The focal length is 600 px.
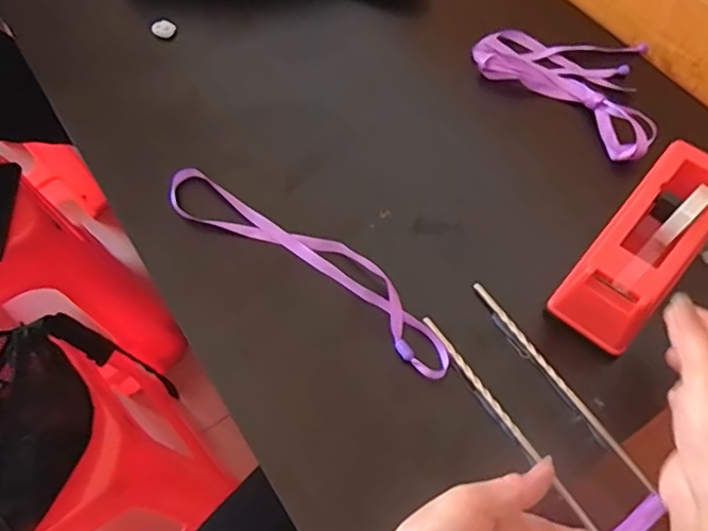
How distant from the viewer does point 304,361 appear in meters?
0.491

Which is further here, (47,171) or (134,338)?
(47,171)

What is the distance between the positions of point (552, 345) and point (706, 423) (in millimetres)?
169

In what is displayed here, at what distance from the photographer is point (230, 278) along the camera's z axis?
0.494m

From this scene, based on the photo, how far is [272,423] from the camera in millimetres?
486

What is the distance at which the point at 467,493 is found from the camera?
1.097 feet

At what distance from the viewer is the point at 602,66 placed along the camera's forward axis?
0.575m

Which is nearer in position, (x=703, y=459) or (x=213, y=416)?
(x=703, y=459)

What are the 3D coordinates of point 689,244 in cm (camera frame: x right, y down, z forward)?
(22.8, -1.4, 40.6)

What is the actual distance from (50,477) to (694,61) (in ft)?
2.586

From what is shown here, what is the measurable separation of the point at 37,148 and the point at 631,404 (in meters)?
1.276

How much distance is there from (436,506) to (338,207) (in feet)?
0.895

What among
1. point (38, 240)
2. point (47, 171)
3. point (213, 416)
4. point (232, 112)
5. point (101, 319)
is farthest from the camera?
point (47, 171)

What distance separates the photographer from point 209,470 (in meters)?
0.935

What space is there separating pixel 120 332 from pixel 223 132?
697 millimetres

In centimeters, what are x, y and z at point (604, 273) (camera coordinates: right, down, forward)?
(16.2, 0.5, 38.8)

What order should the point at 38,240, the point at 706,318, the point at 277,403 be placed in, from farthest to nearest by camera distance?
1. the point at 38,240
2. the point at 277,403
3. the point at 706,318

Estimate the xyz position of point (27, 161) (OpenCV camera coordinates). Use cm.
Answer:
(-70.9, -22.4, 129.9)

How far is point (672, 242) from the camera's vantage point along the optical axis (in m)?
0.407

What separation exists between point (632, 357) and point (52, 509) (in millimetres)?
611

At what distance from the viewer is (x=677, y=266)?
1.342 ft

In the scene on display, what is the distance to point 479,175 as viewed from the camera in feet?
1.857

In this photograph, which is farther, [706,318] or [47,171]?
[47,171]
